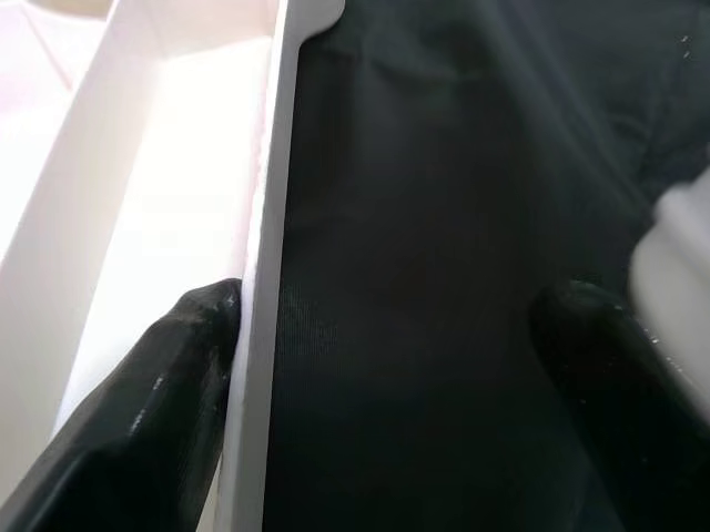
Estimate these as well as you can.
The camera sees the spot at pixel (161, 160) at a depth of 17.2 centimeters.
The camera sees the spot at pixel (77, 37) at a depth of 17.2 centimeters.
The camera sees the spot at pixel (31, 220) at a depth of 11.8 centimeters.
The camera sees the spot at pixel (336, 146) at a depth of 16.2 centimeters.
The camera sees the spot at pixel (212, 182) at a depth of 16.0 centimeters.
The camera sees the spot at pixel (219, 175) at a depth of 16.0 centimeters.
